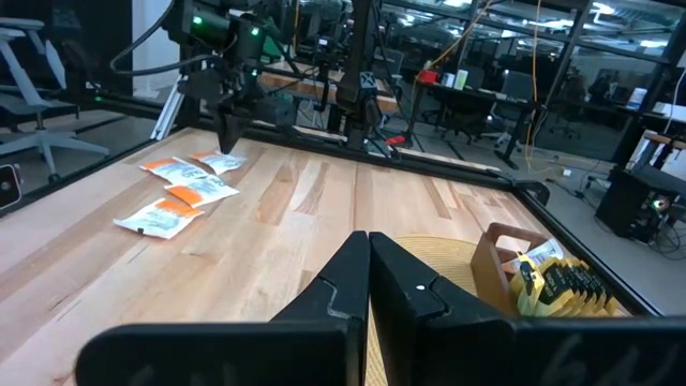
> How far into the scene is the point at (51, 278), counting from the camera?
Its depth is about 30.3 cm.
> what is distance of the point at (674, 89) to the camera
About 330.2 cm.
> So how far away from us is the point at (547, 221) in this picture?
Looks like 64.1 cm.
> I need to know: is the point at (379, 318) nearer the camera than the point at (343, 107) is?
yes
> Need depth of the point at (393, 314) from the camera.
That's 7.7 cm.
